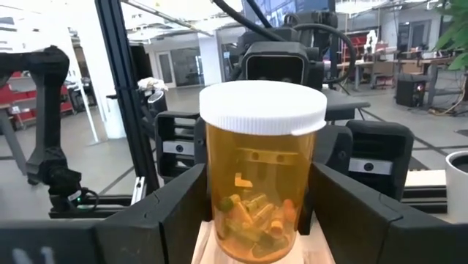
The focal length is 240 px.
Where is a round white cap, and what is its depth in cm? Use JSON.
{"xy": [252, 107], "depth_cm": 7.7}
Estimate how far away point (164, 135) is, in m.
0.20
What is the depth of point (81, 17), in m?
3.48
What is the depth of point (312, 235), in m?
0.45
